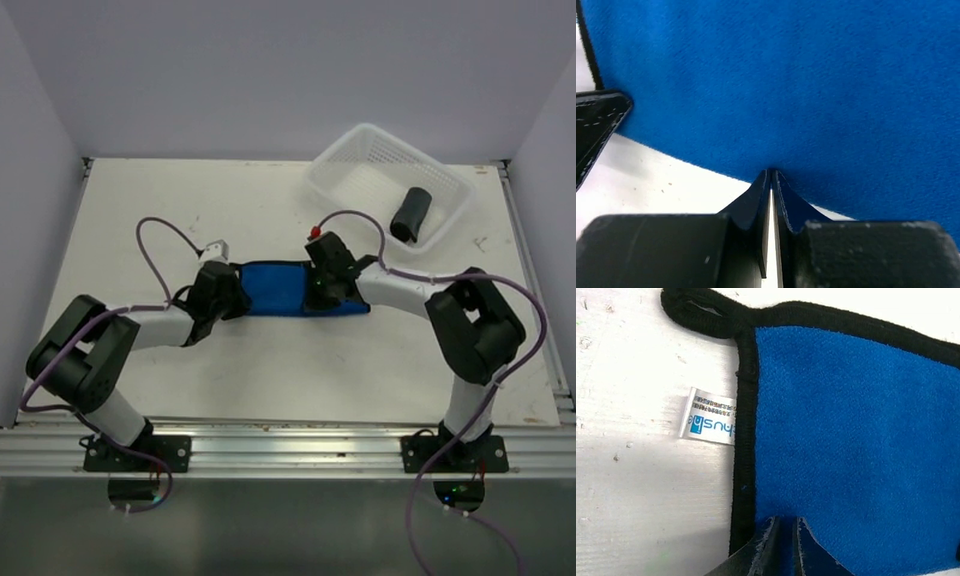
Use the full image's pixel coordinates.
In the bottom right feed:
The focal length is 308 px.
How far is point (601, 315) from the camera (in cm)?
11.7
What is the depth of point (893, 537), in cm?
18.1
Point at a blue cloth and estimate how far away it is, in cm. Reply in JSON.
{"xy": [885, 438], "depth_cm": 17.4}
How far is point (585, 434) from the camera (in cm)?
11.6
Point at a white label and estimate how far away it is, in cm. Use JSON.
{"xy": [709, 425], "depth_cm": 13.6}
